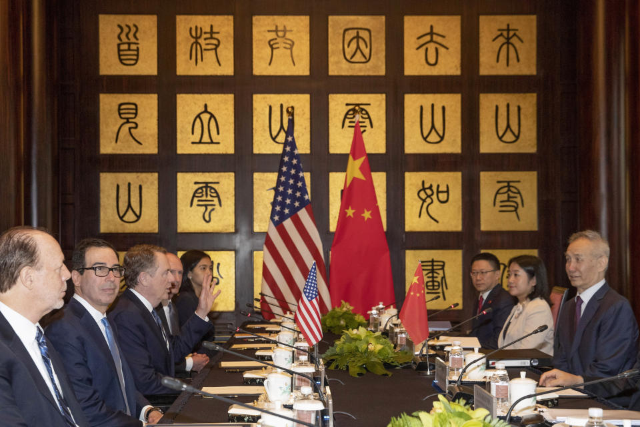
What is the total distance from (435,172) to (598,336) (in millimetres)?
3411

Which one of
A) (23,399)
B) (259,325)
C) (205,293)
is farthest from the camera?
(259,325)

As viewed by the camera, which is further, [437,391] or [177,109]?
[177,109]

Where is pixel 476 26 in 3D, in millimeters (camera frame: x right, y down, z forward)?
(1484, -1775, 6520)

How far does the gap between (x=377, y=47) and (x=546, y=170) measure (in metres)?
1.98

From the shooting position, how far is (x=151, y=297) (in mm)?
3736

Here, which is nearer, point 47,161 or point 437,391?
point 437,391

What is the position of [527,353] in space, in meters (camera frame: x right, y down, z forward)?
(1.06, 0.71, 3.51)

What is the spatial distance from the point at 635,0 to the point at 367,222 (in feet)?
9.22

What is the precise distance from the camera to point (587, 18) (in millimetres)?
6105

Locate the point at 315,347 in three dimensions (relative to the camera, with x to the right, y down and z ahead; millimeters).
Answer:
(-21, 650, 3340)

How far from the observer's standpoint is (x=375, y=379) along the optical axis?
2.99 metres

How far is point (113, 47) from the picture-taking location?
6418 mm

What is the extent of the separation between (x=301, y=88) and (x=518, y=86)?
2.07 metres

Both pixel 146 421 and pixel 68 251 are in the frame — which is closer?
pixel 146 421

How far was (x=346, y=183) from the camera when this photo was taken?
611 centimetres

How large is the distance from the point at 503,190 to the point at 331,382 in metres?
4.14

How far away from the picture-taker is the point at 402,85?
21.3 feet

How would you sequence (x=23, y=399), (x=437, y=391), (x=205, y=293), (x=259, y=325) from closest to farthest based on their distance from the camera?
1. (x=23, y=399)
2. (x=437, y=391)
3. (x=205, y=293)
4. (x=259, y=325)

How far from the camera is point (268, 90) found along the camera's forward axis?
21.2 ft

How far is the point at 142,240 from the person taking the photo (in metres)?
6.45

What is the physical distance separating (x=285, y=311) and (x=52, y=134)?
8.63 feet

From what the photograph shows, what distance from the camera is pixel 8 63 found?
16.6 ft
